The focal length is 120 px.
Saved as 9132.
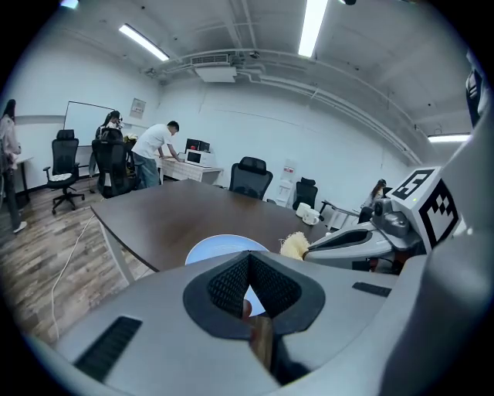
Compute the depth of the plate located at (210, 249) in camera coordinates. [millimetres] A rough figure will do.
319 millimeters
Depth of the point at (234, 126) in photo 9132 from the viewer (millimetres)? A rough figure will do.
2818 millimeters
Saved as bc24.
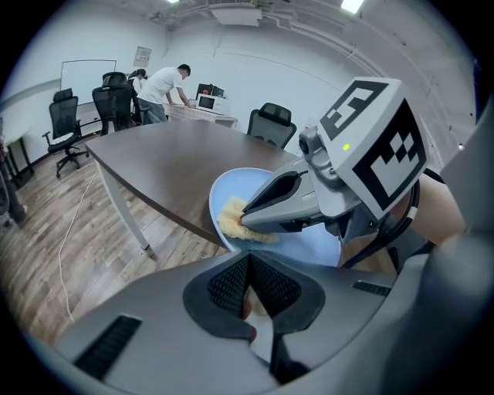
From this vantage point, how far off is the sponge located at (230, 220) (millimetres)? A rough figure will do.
152 millimeters
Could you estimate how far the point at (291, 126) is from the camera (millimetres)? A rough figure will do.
1173 millimeters
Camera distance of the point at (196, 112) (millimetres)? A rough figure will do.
1596 millimeters
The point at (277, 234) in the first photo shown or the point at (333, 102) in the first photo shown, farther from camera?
the point at (333, 102) in the first photo shown
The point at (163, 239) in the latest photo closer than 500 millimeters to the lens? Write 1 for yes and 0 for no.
0
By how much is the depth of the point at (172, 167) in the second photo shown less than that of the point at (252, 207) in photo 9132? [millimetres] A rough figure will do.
567 millimeters
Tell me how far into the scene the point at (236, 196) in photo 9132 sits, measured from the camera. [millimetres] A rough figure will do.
940 millimeters
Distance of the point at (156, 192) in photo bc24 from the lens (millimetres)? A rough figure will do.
171 millimeters
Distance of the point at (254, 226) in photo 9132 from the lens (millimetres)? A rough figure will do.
556 millimeters
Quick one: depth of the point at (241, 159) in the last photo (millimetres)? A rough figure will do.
398 millimeters
